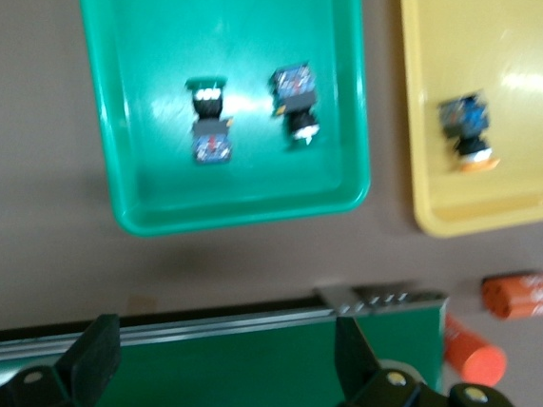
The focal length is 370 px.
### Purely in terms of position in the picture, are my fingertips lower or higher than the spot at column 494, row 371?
In the picture, the fingertips appear higher than the spot at column 494, row 371.

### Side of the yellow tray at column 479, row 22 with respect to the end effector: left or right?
The yellow tray at column 479, row 22? right.

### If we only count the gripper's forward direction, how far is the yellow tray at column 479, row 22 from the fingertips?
Around 245 mm to go.

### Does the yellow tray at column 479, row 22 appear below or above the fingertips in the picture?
In the picture, the yellow tray at column 479, row 22 is above the fingertips.

